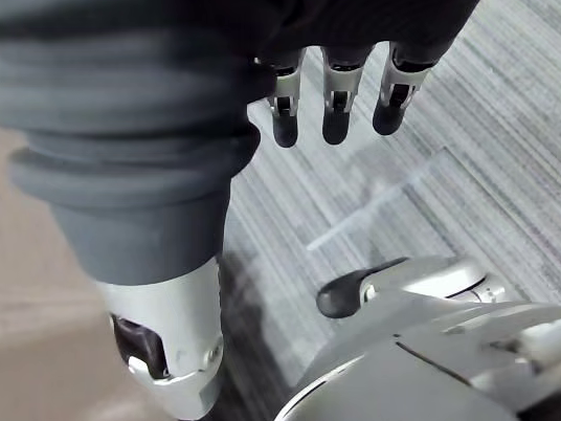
Query: which of the spot at (528,201) and the spot at (404,371) does the camera see from farther away
Answer in a sentence.
Result: That's the spot at (528,201).
Query: Compute the depth of the spot at (430,176) in camera coordinates. In cm, please. Answer in a sentence.
Result: The spot at (430,176) sits about 58.6cm away.
Query: What is the depth value of the spot at (303,395)? In cm, please. Tell me briefly.
Result: 16.0cm.
Query: Which has the larger depth value, the spot at (185,342) or the spot at (269,2)? Answer in a sentence.
Result: I think the spot at (185,342).
Query: What's the distance to the spot at (390,382) from the camera position? In cm, please. Tell me briefly.
Result: Around 13.8cm.
